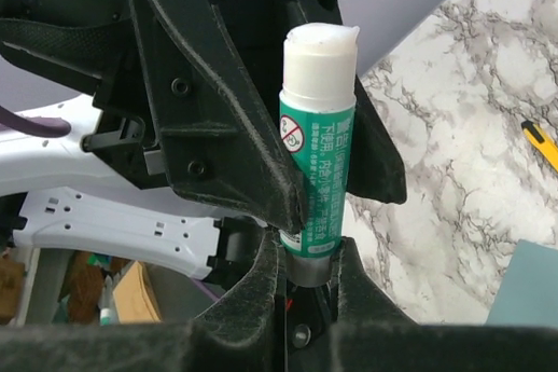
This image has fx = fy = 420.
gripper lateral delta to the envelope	right by 8 inches
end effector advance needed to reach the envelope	4 inches
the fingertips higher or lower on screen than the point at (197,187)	lower
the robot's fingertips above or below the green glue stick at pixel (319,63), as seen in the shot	below
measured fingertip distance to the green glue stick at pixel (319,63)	3 inches
